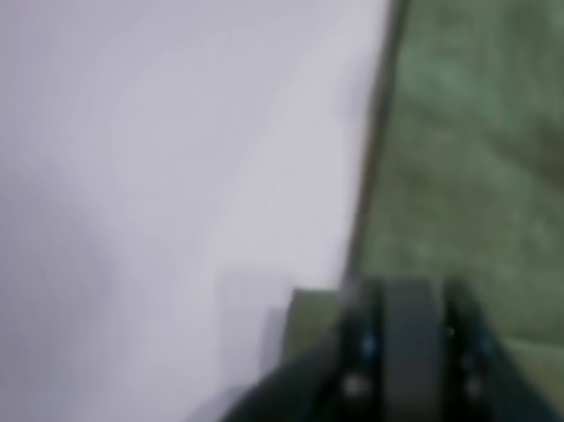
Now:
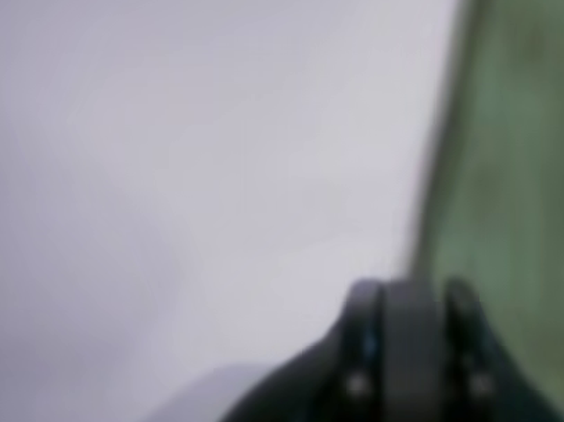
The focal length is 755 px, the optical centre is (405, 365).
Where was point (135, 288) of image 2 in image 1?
[129, 98]
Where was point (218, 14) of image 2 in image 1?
out of view
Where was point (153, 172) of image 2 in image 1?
out of view
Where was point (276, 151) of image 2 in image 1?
out of view
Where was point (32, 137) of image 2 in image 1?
out of view
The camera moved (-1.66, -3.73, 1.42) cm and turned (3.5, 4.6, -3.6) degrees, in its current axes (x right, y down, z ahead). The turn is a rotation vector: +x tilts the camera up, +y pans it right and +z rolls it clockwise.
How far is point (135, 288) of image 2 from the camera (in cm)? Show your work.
In image 1: (129, 98)
Lens distortion: small
Without the rotation = (129, 98) rotated by (-3.5, -4.6, 3.6) degrees = (81, 122)
Parallax in y = 122 − 288 = -166 px
Pixels from centre = 122 − 365 = -243 px
Depth = (focal length × move down − pixels from centre × move ahead) / parallax = (755 × (-3.73) − (-243) × 1.42) / (-166) = (-2816.15 − (-345.06)) / (-166) = -2471.09 / (-166) = 14.9 cm
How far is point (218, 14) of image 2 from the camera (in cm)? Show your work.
In image 1: out of view, so can't triangulate
Depth by eye ≈ 15.6 cm
